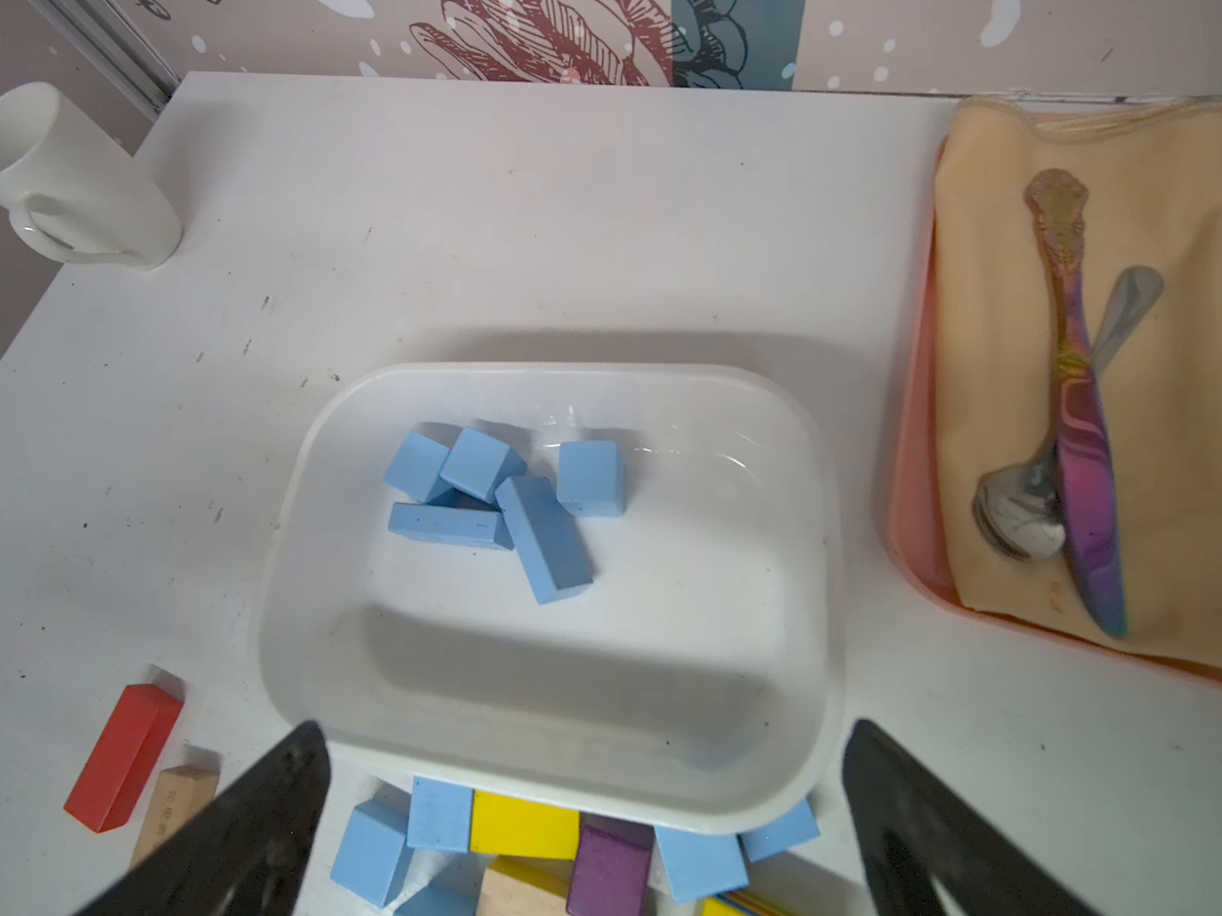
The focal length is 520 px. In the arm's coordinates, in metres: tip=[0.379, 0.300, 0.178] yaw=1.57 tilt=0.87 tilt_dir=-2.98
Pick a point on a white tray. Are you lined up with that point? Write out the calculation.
White tray: at (648, 699)
Going straight down, the gripper lands at: (653, 708)
Offset right in the picture ≈ -0.003 m
Offset up in the picture ≈ 0.004 m
Picture right, in the arm's axes = (cos(yaw), sin(yaw)) = (cos(1.57), sin(1.57)) = (0.001, 1.000)
Picture up, in the arm's axes = (-sin(yaw), cos(yaw)) = (-1.000, 0.001)
Move = offset right × picture right + offset up × picture up = -0.003 × (0.001, 1.000) + 0.004 × (-1.000, 0.001) = (-0.004, -0.003) m
Goal = tip + move = (0.379, 0.300) + (-0.004, -0.003) = (0.375, 0.297) m
Distance to move = √((-0.004)² + (-0.003)²) = 0.005 m
Lined up (within 0.02 m)? 0.005 < 0.02, so yes
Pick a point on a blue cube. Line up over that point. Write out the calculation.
Blue cube: at (593, 466)
Going straight down, the gripper lands at: (653, 708)
Offset right in the picture ≈ -0.024 m
Offset up in the picture ≈ 0.103 m
Picture right, in the arm's axes = (cos(yaw), sin(yaw)) = (cos(1.57), sin(1.57)) = (0.001, 1.000)
Picture up, in the arm's axes = (-sin(yaw), cos(yaw)) = (-1.000, 0.001)
Move = offset right × picture right + offset up × picture up = -0.024 × (0.001, 1.000) + 0.103 × (-1.000, 0.001) = (-0.103, -0.024) m
Goal = tip + move = (0.379, 0.300) + (-0.103, -0.024) = (0.276, 0.276) m
Distance to move = √((-0.103)² + (-0.024)²) = 0.106 m
Lined up to begin with (within 0.02 m)? 0.106 ≥ 0.02, so no
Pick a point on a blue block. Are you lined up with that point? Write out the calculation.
Blue block: at (541, 527)
Going straight down, the gripper lands at: (653, 708)
Offset right in the picture ≈ -0.051 m
Offset up in the picture ≈ 0.077 m
Picture right, in the arm's axes = (cos(yaw), sin(yaw)) = (cos(1.57), sin(1.57)) = (0.001, 1.000)
Picture up, in the arm's axes = (-sin(yaw), cos(yaw)) = (-1.000, 0.001)
Move = offset right × picture right + offset up × picture up = -0.051 × (0.001, 1.000) + 0.077 × (-1.000, 0.001) = (-0.077, -0.051) m
Goal = tip + move = (0.379, 0.300) + (-0.077, -0.051) = (0.302, 0.249) m
Distance to move = √((-0.077)² + (-0.051)²) = 0.092 m
Lined up (within 0.02 m)? 0.092 ≥ 0.02, so no
